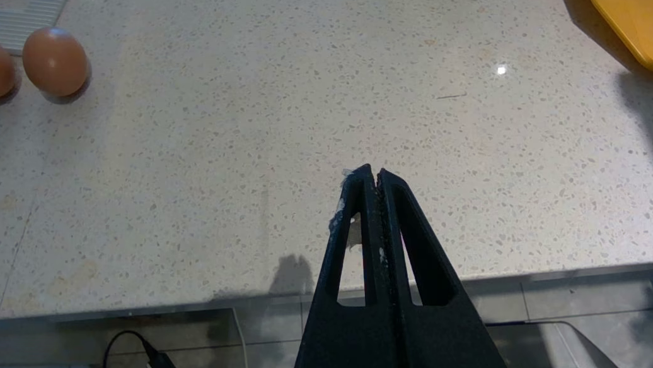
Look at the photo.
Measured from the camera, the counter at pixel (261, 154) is 33 centimeters away.
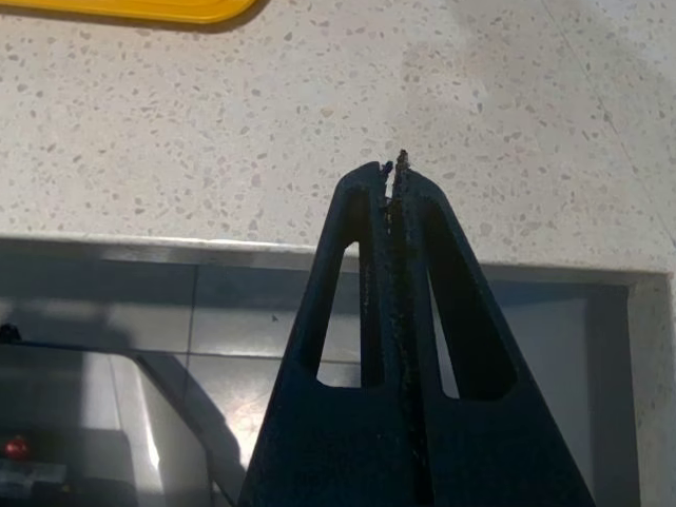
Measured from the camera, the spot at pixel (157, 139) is 27 centimeters away.
